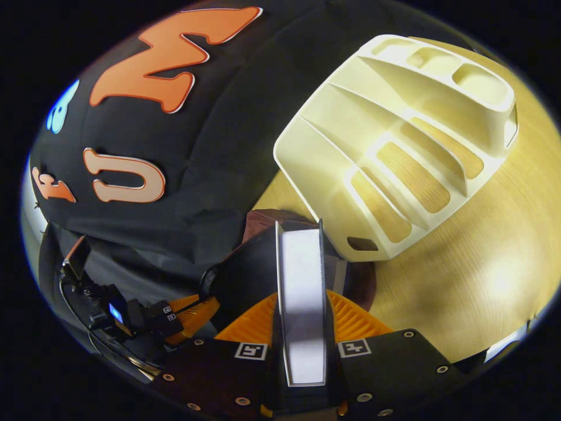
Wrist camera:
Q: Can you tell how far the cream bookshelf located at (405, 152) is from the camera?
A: About 267 mm
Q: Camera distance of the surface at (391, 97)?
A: About 238 mm
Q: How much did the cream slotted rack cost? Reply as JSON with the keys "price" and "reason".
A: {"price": null, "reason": "The photo can't show what the rack cost."}
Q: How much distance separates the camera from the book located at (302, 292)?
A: About 108 mm
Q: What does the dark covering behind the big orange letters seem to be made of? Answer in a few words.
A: Black fabric
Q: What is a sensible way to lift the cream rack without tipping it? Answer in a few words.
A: Hold it by both sides, kept level
